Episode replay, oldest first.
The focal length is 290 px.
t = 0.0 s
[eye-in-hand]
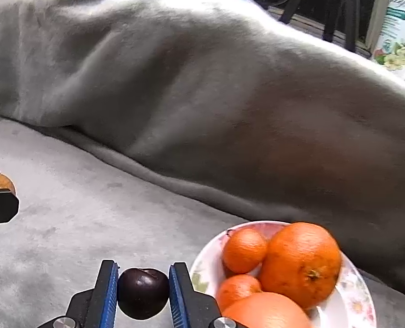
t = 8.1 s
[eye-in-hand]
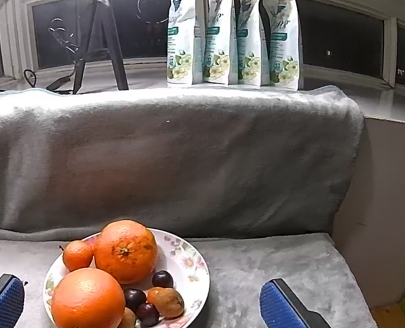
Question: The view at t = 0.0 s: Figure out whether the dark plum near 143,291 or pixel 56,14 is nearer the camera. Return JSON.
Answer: {"value": "dark plum near 143,291"}

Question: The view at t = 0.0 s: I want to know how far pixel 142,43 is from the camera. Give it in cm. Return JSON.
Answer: {"value_cm": 25.6}

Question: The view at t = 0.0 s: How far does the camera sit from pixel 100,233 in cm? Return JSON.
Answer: {"value_cm": 24.8}

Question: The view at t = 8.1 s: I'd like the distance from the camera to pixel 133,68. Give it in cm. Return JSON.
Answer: {"value_cm": 102.2}

